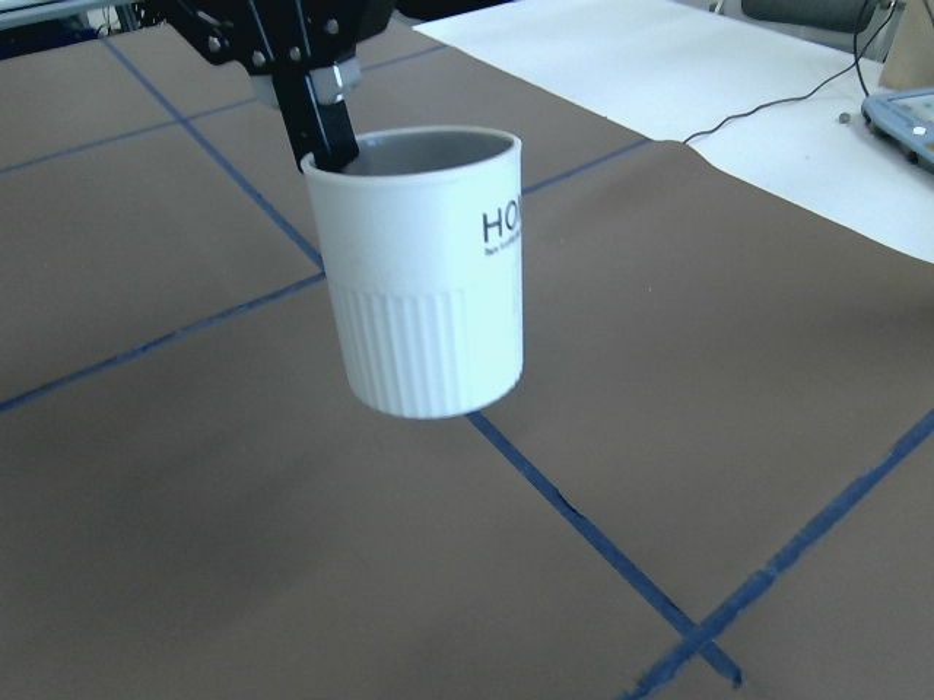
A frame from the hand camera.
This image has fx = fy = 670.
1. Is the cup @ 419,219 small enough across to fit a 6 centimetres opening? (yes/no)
No
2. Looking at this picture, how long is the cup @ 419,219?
13.2 centimetres
